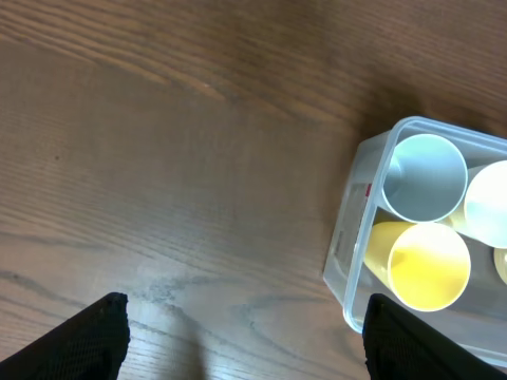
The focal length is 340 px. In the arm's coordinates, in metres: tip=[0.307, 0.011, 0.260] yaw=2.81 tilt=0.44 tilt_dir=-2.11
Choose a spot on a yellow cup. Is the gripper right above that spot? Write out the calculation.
Yellow cup: pixel (418, 260)
Where the gripper would land: (215, 214)
Error right in the image ≈ 0.191 m
Error up in the image ≈ -0.038 m
Image right, in the arm's axes = (cos(yaw), sin(yaw)) = (cos(2.81), sin(2.81)) = (-0.946, 0.326)
Image up, in the arm's axes = (-sin(yaw), cos(yaw)) = (-0.326, -0.946)
Move = error right × image right + error up × image up = 0.191 × (-0.946, 0.326) + (-0.038) × (-0.326, -0.946) = (-0.168, 0.098) m
Goal = tip + move = (0.307, 0.011) + (-0.168, 0.098) = (0.139, 0.109) m
Distance to move = √((-0.168)² + 0.098²) = 0.194 m
Lined up (within 0.02 m)? 0.194 ≥ 0.02, so no
